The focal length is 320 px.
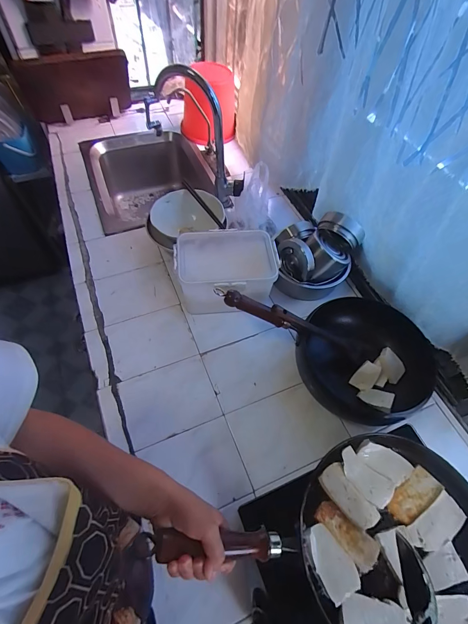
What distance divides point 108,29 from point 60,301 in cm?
113.0

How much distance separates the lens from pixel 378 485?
49.5 cm

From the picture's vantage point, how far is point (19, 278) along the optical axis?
5.181 feet

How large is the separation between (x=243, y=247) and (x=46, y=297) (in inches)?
51.04

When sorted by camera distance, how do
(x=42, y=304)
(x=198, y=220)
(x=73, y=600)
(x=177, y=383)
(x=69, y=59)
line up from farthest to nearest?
(x=42, y=304) > (x=69, y=59) > (x=198, y=220) > (x=177, y=383) > (x=73, y=600)

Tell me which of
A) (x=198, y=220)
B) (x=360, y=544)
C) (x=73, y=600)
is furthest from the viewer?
(x=198, y=220)

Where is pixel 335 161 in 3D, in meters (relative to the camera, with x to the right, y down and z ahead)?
(0.250, -0.371, 0.778)

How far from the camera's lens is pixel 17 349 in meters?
0.38

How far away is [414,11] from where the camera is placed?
494mm

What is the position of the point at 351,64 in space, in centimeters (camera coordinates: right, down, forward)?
(24.0, -50.2, 64.1)

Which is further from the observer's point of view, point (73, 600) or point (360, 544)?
point (360, 544)

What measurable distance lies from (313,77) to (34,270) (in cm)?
150.2

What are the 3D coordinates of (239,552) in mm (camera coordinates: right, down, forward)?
(7, 290, 380)

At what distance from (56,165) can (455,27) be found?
106.6 cm

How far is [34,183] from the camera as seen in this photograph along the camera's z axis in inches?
49.67

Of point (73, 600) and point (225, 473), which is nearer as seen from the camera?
point (73, 600)

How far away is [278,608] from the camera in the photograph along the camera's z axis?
18.15 inches

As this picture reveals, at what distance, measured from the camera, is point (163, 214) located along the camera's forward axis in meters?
0.87

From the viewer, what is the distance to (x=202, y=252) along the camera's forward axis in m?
0.72

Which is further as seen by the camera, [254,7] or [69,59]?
[69,59]

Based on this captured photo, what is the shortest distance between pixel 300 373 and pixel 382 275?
306 mm

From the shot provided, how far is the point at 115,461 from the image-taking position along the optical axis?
392 mm

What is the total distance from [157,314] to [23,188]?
38.48 inches
